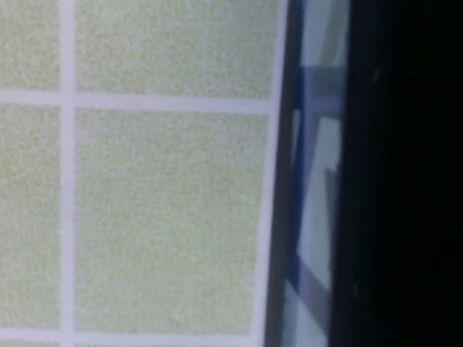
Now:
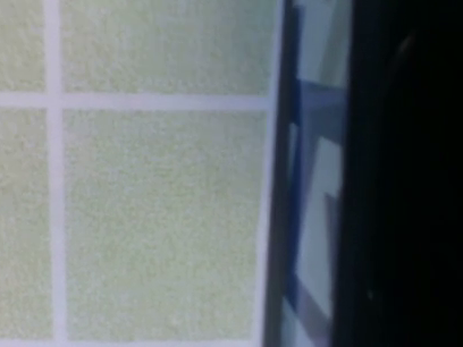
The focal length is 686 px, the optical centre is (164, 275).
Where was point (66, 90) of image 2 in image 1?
[79, 89]
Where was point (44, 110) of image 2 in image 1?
[58, 108]
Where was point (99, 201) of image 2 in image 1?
[107, 196]
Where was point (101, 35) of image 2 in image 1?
[113, 38]
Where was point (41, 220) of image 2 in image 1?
[52, 213]
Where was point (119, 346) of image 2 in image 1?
[123, 337]
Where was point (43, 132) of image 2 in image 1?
[56, 128]
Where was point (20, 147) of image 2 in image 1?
[34, 143]
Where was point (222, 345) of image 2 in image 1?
[223, 339]
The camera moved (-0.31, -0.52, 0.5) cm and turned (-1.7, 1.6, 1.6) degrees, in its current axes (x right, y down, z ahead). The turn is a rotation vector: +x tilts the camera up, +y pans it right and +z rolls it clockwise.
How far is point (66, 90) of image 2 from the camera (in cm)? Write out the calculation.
Same point in image 1: (79, 89)
Lens distortion: small
Without the rotation = (79, 89) rotated by (1.7, -1.6, -1.6) degrees = (53, 69)
Shift in y = 69 - 90 = -21 px
Pixels from centre = 69 - 275 = -206 px
Depth = (focal length * move down - pixels from centre * move ahead) / shift = (686 * (-0.52) - (-206) * 0.5) / (-21) = (-356.72 - (-103)) / (-21) = -253.72 / (-21) = 12.1 cm
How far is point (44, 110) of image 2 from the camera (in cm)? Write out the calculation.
Same point in image 1: (58, 108)
Lens distortion: small
Without the rotation = (58, 108) rotated by (1.7, -1.6, -1.6) degrees = (32, 89)
Shift in y = 89 - 110 = -21 px
Pixels from centre = 89 - 275 = -186 px
Depth = (focal length * move down - pixels from centre * move ahead) / shift = (686 * (-0.52) - (-186) * 0.5) / (-21) = (-356.72 - (-93)) / (-21) = -263.72 / (-21) = 12.6 cm
